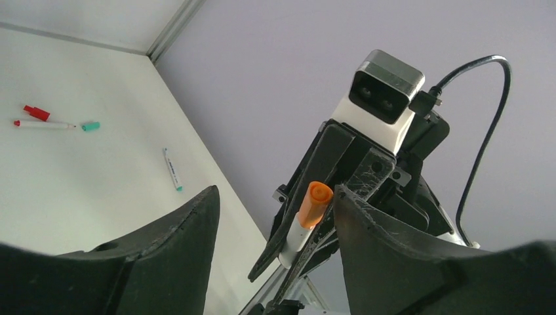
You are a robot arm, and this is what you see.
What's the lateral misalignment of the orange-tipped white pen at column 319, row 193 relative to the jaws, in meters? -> right: 0.020
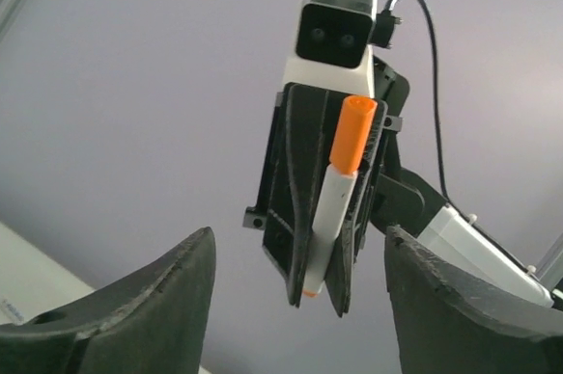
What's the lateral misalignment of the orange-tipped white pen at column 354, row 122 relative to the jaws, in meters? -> right: 0.020
